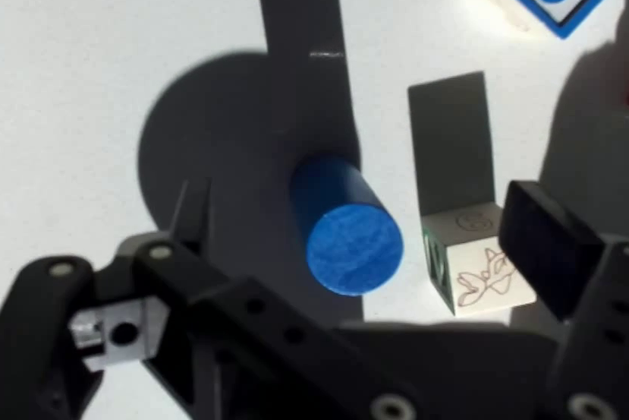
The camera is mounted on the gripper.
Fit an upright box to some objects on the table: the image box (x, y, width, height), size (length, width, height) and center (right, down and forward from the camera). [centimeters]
blue cylinder: [290, 155, 114, 140]; [3.0, 2.7, 6.1]; [0.7, -0.1, 19.6] cm

